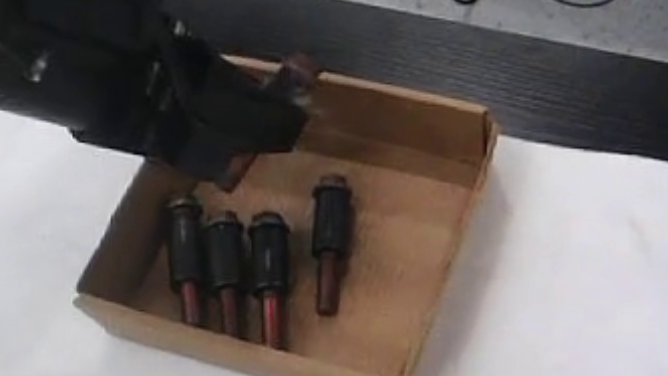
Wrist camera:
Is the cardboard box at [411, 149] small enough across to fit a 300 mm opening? Yes.
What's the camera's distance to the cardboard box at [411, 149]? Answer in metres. 0.528 m.
